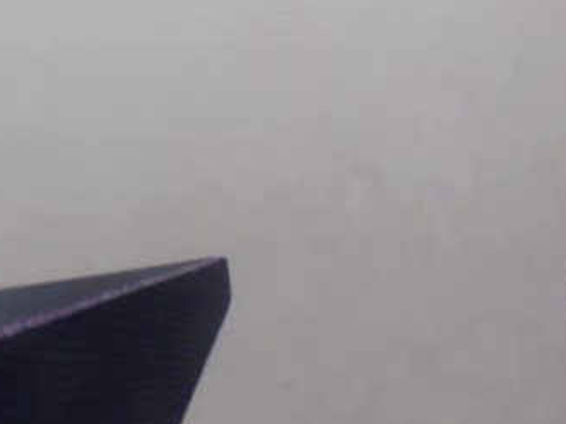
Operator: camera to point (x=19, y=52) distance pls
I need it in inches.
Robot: 10.1 inches
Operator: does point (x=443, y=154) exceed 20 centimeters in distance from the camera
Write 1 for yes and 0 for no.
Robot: 1
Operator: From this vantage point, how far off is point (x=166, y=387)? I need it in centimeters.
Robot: 9.3 centimeters
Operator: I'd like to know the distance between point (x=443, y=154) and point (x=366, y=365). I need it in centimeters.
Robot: 11.2 centimeters
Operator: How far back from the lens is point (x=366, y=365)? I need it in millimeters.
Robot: 270 millimeters
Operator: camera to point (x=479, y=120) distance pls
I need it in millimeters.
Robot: 297 millimeters
